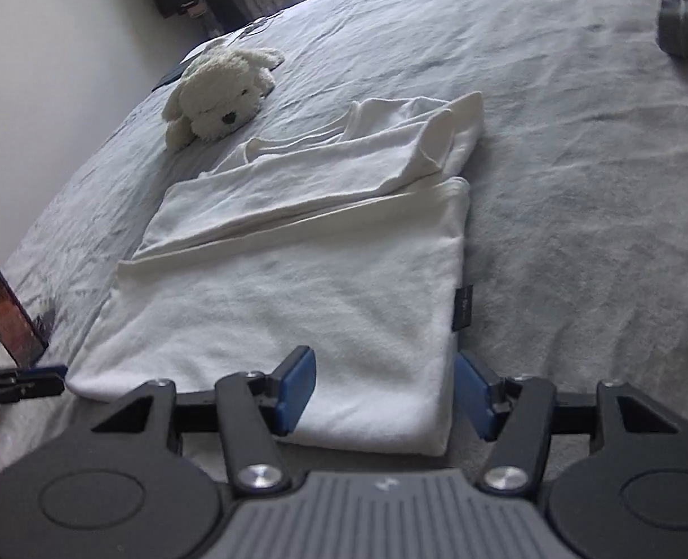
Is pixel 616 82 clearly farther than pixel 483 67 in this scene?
No

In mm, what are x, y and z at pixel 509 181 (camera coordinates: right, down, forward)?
(108, -64, 255)

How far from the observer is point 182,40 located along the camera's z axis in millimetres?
2232

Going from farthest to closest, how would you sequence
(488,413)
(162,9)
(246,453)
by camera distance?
(162,9) → (488,413) → (246,453)

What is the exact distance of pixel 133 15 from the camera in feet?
6.194

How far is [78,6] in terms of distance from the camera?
1.566 metres

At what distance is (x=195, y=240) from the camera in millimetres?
376

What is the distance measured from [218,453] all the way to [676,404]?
22.6 cm

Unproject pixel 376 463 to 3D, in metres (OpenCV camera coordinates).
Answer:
(0.013, 0.086, 0.182)

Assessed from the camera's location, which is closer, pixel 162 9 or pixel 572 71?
pixel 572 71

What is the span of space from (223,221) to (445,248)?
0.709 ft

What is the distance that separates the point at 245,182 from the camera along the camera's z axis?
0.406 meters

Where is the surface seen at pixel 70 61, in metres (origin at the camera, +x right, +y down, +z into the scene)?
(-1.450, -1.080, 1.604)

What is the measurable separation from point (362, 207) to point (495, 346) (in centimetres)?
13.2

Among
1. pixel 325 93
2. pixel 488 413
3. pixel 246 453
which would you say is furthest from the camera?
pixel 325 93

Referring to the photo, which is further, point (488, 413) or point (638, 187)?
point (638, 187)

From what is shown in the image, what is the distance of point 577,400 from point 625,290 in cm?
11.9

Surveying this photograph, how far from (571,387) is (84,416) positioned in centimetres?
37.9

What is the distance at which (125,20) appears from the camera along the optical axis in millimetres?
1848

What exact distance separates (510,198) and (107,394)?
336mm

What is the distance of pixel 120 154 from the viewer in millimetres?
968

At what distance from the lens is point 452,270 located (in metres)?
0.215

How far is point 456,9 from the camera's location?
0.536 meters
